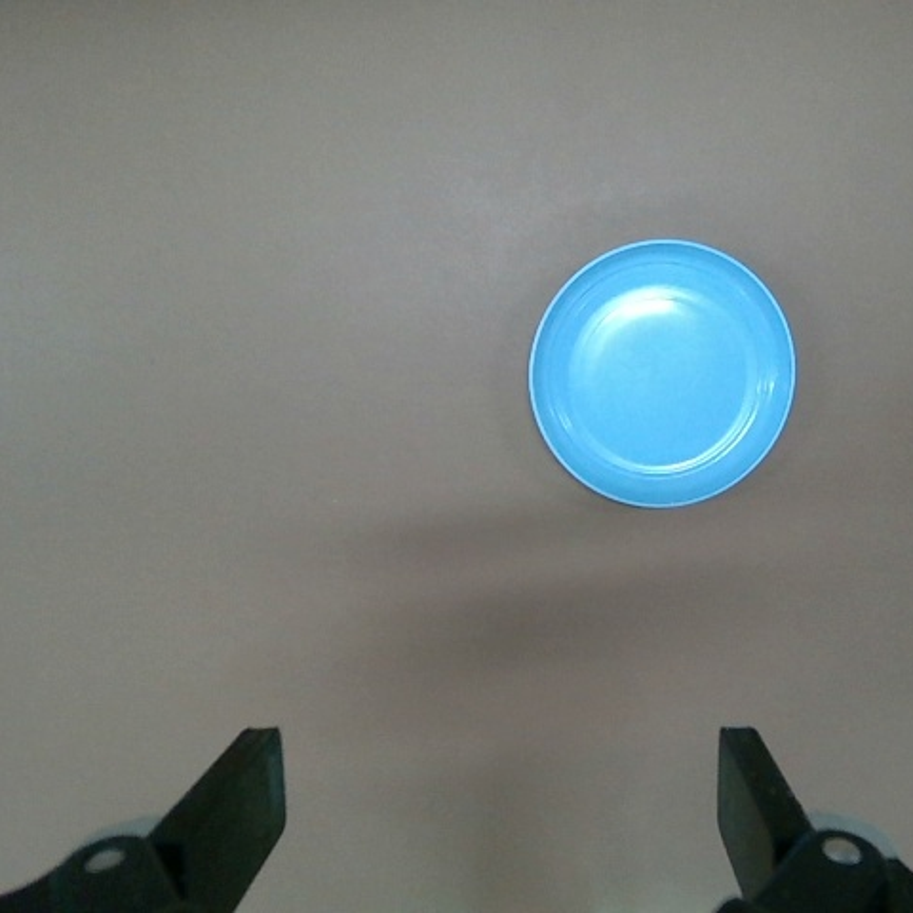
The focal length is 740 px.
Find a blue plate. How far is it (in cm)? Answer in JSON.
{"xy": [664, 371], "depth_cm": 56.1}
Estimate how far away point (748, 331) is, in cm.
55.3
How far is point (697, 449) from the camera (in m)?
0.570
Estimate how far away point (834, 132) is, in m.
0.540
